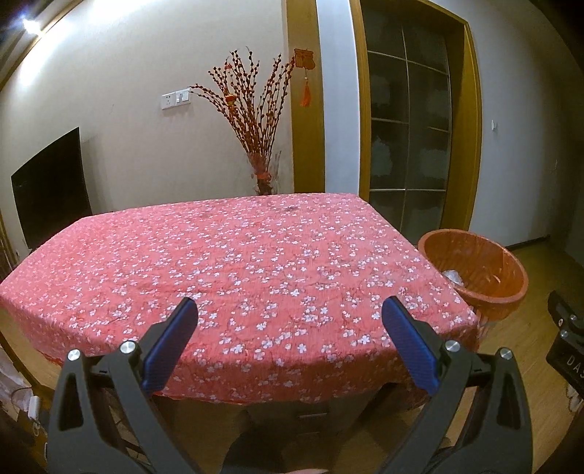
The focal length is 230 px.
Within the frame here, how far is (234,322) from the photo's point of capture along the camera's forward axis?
0.237 meters

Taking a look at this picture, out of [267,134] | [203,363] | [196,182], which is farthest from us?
[196,182]

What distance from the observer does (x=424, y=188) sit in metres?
1.525

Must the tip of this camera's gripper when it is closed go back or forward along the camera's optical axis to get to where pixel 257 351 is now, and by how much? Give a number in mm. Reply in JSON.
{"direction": "forward", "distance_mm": 69}

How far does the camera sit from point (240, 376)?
0.194 m

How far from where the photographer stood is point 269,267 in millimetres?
339

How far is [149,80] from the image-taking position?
802mm

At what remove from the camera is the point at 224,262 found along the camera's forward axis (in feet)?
1.163

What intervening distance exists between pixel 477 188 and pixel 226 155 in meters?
1.779

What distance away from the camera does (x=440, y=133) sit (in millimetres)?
1327

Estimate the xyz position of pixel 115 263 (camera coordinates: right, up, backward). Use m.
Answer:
(-0.348, -0.050, -0.345)

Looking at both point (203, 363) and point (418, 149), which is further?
point (418, 149)

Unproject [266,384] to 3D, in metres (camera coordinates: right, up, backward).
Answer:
(-0.025, -0.154, -0.200)

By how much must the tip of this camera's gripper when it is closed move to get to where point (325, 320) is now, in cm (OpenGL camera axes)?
(3.9, -5.7, -10.6)

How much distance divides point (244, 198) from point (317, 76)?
747 millimetres

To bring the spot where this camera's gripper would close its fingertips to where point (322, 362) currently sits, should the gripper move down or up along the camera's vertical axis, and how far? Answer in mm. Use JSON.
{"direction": "down", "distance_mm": 85}

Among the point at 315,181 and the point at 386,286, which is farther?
the point at 315,181

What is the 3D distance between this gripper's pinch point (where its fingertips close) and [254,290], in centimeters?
16.9

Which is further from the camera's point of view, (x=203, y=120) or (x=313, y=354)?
(x=203, y=120)

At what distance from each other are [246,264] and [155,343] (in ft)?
0.919

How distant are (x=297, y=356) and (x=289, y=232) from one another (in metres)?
0.286

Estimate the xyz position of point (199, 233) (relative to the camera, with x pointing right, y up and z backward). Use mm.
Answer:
(-199, 10, -461)

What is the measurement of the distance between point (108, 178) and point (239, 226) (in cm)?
118.3

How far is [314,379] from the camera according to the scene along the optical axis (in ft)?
0.652

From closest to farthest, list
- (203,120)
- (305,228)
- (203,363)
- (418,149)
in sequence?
(203,363) → (305,228) → (203,120) → (418,149)

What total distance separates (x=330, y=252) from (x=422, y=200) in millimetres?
1594

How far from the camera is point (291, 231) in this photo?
1.496 ft
